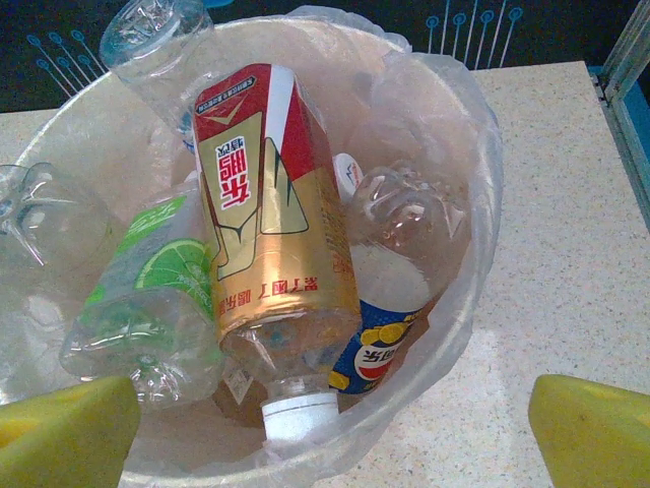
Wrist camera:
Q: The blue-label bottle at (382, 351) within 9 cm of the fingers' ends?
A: no
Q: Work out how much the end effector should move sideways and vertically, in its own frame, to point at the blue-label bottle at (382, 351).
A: right by 3.2 cm, then down by 9.1 cm
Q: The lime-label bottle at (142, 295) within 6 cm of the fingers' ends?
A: no
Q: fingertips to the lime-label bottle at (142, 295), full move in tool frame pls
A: left by 8.2 cm, then down by 2.3 cm, then forward by 7.8 cm
